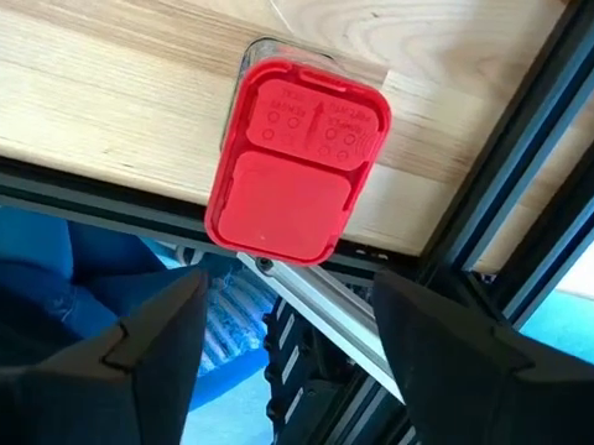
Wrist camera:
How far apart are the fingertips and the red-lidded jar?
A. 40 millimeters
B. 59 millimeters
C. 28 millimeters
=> A
